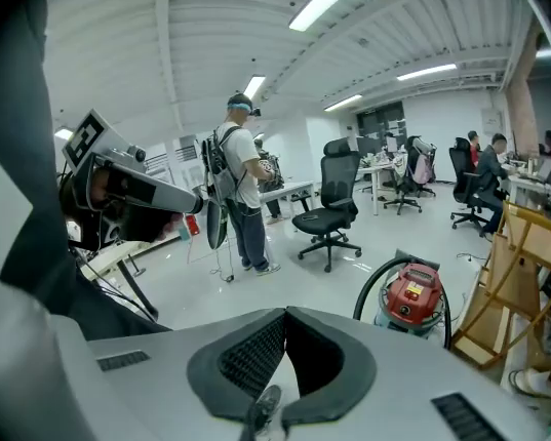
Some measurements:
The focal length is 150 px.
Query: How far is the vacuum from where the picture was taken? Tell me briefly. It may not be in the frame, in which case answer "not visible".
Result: Its depth is about 0.46 m.
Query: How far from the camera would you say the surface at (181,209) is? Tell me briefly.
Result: It's about 0.16 m away.
